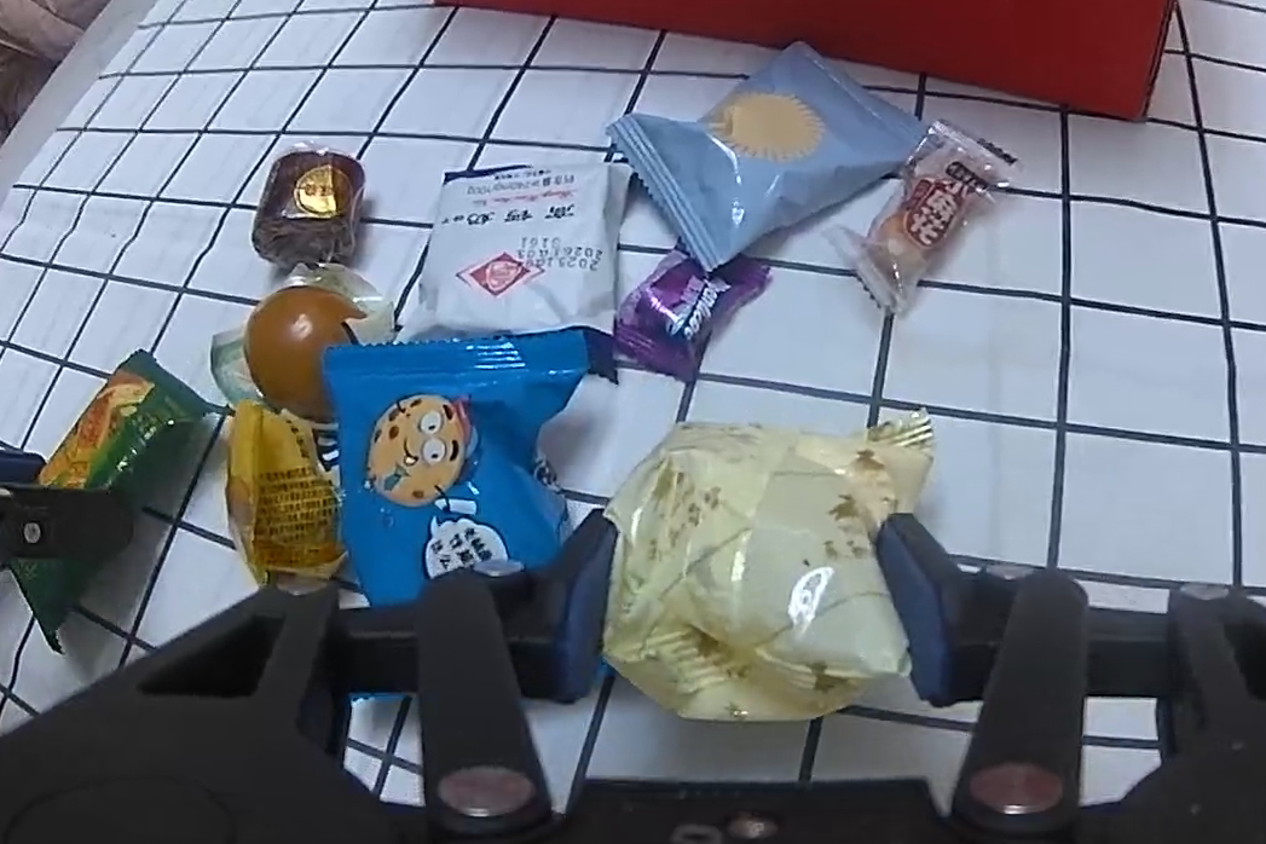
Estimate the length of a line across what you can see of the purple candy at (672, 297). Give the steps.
True span ~ 2.3 cm
Opposite edges: (647, 277), (713, 330)
Span in the image = sqrt((713 - 647)**2 + (330 - 277)**2) = 85 px
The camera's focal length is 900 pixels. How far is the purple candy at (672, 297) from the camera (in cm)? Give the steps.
Depth = focal length * true span / span in the image = 900 * 2.3 / 85 = 24.4 cm
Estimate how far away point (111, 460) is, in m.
0.200
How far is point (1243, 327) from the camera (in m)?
0.227
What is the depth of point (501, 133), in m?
0.297
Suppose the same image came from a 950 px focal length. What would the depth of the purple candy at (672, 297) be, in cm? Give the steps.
Depth = focal length * true span / span in the image = 950 * 2.3 / 85 = 25.7 cm
